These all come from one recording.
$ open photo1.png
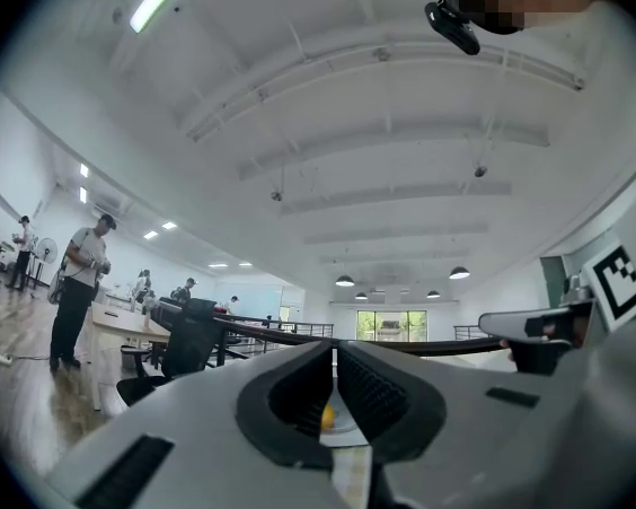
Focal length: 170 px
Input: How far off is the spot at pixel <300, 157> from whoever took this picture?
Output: 8.7 feet
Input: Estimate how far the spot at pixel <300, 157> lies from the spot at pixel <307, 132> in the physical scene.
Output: 1.5 feet
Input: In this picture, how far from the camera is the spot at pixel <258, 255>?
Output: 12.7 feet
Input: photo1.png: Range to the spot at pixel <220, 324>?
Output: 3.9 feet
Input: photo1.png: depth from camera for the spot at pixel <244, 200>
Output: 11.1 feet
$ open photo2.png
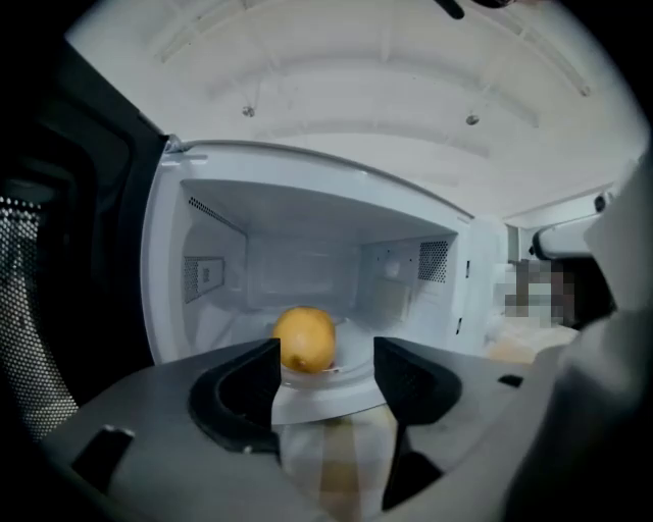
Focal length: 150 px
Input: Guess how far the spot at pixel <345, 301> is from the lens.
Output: 1.3 feet
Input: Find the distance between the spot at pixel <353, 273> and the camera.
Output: 1.3 feet
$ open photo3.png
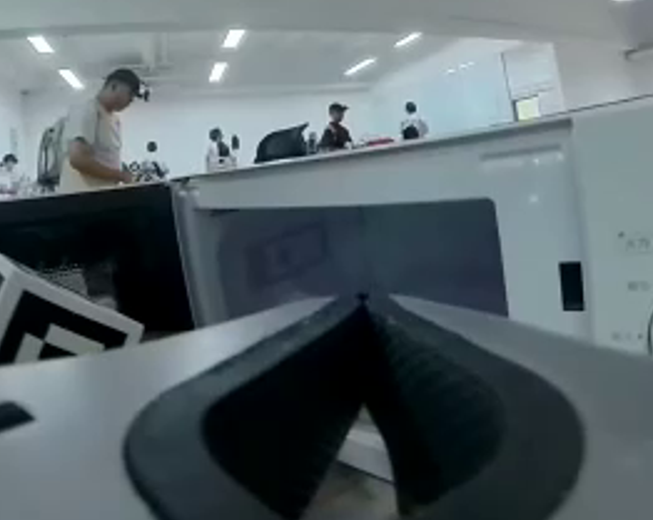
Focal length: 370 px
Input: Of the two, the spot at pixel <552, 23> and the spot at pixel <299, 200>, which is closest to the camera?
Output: the spot at pixel <299, 200>
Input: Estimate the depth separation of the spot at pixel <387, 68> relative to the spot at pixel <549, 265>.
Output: 16.6 feet
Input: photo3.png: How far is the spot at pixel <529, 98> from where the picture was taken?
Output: 15.3 feet
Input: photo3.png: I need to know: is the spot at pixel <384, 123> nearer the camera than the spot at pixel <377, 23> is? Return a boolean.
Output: false
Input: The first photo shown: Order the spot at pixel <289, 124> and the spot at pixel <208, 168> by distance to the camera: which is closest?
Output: the spot at pixel <289, 124>
